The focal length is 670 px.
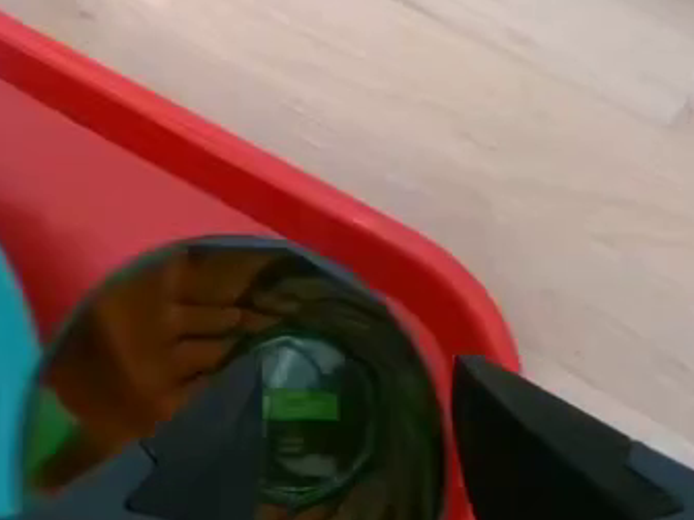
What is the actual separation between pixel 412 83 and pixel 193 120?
86 mm

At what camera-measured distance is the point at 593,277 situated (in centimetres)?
24.9

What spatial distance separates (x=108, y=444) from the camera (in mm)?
138

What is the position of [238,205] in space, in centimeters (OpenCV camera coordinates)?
(-4.2, -2.1, 25.8)

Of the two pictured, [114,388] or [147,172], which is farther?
[147,172]

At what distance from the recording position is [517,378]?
0.098 m

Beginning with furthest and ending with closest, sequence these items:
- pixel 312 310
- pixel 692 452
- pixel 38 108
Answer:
pixel 38 108 > pixel 692 452 > pixel 312 310

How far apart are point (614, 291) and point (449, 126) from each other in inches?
3.36

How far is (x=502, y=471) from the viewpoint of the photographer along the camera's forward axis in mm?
87

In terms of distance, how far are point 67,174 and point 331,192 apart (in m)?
0.113

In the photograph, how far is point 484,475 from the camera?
0.303 feet

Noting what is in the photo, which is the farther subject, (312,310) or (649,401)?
(649,401)

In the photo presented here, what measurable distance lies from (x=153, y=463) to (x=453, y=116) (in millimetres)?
218

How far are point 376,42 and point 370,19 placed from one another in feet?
0.033

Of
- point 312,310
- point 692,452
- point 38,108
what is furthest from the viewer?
point 38,108

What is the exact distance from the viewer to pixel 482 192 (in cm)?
25.7

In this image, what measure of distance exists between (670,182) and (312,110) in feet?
0.442

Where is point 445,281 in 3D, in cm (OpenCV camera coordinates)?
(3.3, 0.7, 23.2)

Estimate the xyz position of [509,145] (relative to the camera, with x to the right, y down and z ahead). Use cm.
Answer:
(6.0, -4.3, 25.9)

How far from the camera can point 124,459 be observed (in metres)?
0.068

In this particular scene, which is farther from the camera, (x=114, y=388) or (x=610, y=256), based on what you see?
(x=610, y=256)

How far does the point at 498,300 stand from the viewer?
25.0 centimetres

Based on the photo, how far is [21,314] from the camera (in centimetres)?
23.2
